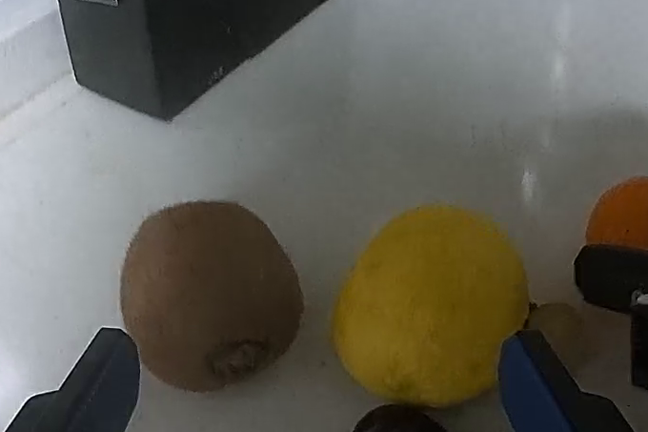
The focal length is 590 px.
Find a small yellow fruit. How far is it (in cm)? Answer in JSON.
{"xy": [428, 308], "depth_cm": 14.3}
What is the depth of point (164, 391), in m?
0.185
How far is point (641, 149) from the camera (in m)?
0.237
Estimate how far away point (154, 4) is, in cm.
24.7
